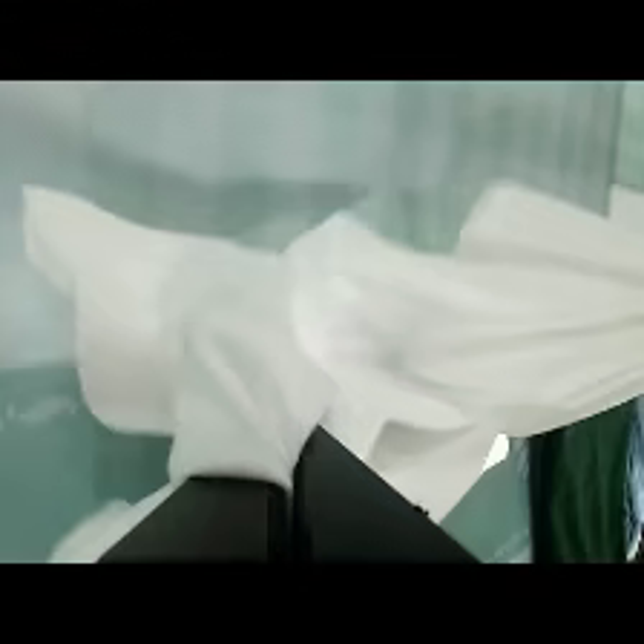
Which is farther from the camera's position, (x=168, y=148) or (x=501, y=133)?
(x=501, y=133)

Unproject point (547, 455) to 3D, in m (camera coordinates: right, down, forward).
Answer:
(0.257, 0.128, 0.718)

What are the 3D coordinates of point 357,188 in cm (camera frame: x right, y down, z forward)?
(3.6, -8.9, 42.6)

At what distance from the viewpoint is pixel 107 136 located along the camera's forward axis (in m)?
0.288

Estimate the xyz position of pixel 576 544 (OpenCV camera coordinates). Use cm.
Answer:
(31.0, 23.8, 77.5)

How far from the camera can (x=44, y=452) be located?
292 mm

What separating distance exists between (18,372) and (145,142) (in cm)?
11.2

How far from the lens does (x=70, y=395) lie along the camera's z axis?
0.297m

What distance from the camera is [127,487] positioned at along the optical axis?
32.4 centimetres

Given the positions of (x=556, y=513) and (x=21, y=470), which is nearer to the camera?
(x=21, y=470)

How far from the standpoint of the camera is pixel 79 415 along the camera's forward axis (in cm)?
30.1

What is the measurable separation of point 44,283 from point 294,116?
16.6 cm

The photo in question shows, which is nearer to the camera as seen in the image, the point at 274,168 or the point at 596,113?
the point at 274,168

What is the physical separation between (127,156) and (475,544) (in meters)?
0.469

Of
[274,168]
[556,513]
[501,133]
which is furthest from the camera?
[556,513]

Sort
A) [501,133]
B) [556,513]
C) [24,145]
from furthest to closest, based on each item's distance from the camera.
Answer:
[556,513] → [501,133] → [24,145]

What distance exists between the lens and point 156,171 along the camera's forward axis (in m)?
0.311

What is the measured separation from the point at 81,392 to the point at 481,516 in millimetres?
429

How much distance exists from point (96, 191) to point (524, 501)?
0.549 m

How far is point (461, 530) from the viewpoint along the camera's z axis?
23.15 inches

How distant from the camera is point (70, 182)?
28.1 centimetres

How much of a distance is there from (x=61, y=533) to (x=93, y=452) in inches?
1.43

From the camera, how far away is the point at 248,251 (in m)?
0.360
